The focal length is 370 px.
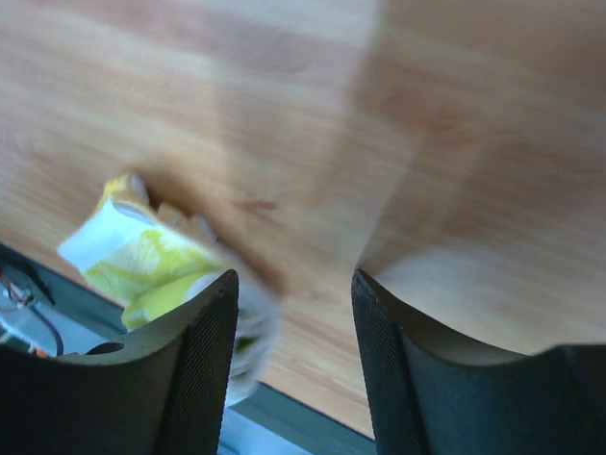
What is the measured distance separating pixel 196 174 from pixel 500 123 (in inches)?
4.25

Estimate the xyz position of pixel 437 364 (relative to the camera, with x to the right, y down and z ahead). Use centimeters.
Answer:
(2.2, 2.2, 6.1)

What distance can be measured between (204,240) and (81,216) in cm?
11.5

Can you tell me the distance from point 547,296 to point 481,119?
6.4cm

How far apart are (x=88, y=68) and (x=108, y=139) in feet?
0.108

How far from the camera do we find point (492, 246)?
0.111 m

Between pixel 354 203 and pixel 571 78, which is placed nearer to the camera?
pixel 571 78

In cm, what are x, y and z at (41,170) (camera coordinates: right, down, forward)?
(-14.9, -3.2, 20.8)

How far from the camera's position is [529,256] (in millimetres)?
107

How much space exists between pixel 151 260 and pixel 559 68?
0.169 m

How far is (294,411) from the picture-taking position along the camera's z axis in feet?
1.017

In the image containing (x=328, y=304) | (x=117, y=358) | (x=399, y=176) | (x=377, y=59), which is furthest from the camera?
(x=328, y=304)

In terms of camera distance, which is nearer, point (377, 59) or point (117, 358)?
point (117, 358)

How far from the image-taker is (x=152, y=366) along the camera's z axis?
62 mm

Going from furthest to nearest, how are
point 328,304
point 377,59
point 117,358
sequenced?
1. point 328,304
2. point 377,59
3. point 117,358

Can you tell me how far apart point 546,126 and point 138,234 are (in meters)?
0.157

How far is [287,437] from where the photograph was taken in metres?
0.373

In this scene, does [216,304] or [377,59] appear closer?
[377,59]

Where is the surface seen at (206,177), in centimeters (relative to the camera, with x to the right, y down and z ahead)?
(-3.8, -2.0, 14.6)

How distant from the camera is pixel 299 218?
0.140 meters

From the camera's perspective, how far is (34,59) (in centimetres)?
14.2

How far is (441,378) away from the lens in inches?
2.30

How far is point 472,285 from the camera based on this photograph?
125 millimetres
